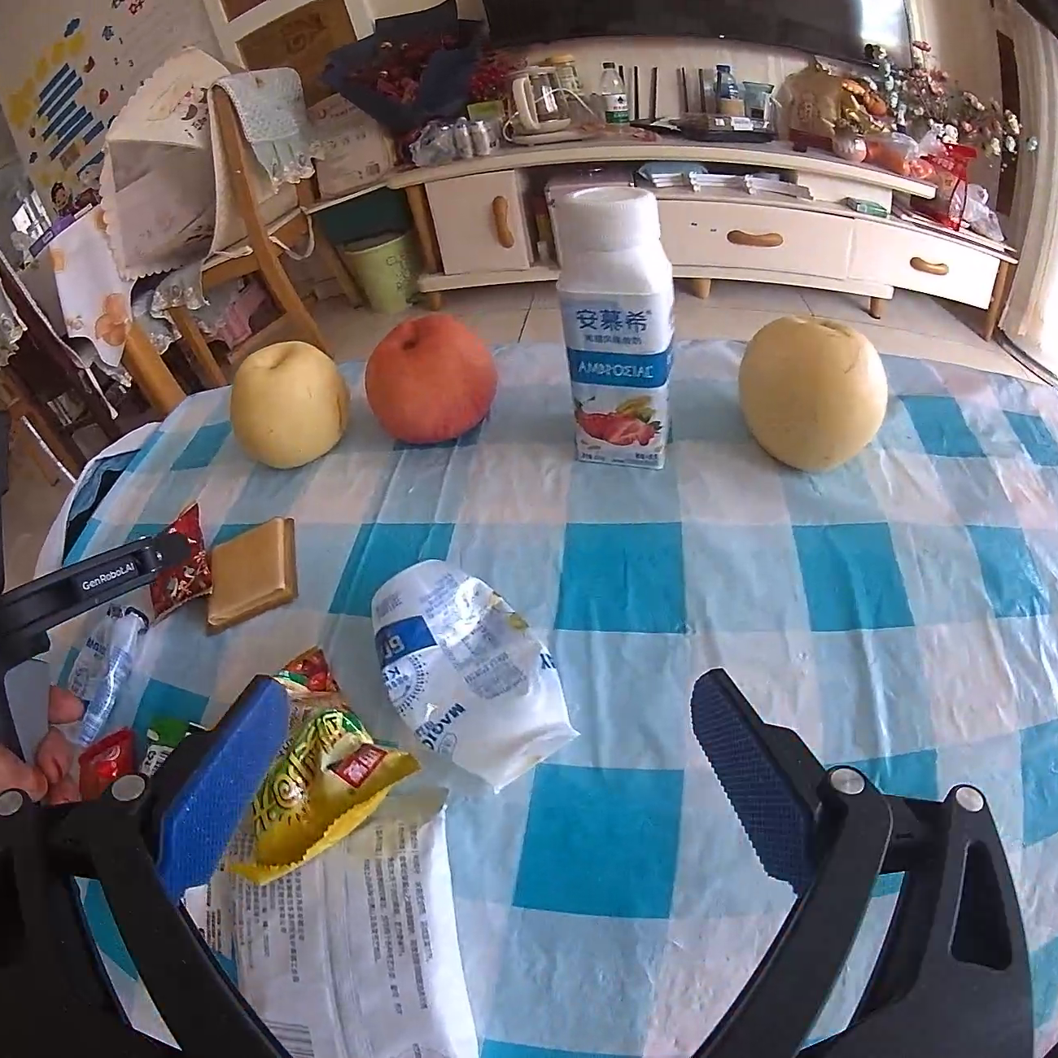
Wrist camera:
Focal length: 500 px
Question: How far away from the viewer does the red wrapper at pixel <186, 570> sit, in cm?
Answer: Looking through the camera, the red wrapper at pixel <186, 570> is about 25.0 cm away.

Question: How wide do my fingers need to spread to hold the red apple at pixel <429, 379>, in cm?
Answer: The breadth of the red apple at pixel <429, 379> is about 7.4 cm.

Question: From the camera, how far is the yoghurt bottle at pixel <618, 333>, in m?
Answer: From the viewpoint of this photo, the yoghurt bottle at pixel <618, 333> is 0.192 m away.

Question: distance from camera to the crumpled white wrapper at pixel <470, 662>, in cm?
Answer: From where the picture was taken, the crumpled white wrapper at pixel <470, 662> is about 18.3 cm away.

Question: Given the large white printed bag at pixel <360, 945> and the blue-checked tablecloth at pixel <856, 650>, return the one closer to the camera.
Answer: Comparing how far the large white printed bag at pixel <360, 945> and the blue-checked tablecloth at pixel <856, 650> are from the camera, the nearer is the large white printed bag.

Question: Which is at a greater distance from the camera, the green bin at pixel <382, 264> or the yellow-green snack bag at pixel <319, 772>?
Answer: Depth comparison of the green bin at pixel <382, 264> and the yellow-green snack bag at pixel <319, 772>: the farther is the green bin.

